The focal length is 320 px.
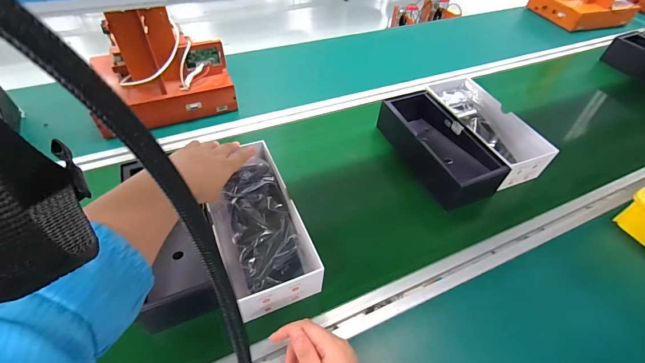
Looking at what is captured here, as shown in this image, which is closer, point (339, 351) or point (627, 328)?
point (339, 351)

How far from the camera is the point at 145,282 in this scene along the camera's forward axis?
25.6 cm

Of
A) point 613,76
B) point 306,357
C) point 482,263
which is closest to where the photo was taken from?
point 306,357

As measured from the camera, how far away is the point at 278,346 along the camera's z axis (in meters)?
0.41

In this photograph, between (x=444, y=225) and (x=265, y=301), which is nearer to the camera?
(x=265, y=301)

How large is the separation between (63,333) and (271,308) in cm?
27.1

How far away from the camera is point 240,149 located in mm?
512

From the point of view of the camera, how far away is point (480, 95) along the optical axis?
0.71m

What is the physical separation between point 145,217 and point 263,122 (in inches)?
17.72

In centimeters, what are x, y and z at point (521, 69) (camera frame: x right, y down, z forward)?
(73.7, -41.2, 117.9)

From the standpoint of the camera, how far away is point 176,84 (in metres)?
0.65

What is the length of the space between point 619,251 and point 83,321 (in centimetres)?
71.8

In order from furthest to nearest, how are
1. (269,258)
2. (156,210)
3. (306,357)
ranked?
(269,258)
(306,357)
(156,210)

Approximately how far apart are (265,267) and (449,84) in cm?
59.0

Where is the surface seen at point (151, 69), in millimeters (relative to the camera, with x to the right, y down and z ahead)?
(-317, -208, 592)

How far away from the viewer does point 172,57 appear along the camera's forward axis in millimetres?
618

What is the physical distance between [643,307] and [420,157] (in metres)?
0.40

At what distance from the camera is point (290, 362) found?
36.2 centimetres

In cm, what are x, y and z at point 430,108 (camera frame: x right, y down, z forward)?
(22.6, -15.3, 67.1)

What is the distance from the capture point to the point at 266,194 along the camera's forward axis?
0.51 m

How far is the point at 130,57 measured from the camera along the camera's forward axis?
59.9cm

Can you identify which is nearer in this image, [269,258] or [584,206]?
[269,258]

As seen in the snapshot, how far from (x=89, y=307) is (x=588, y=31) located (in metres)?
1.58
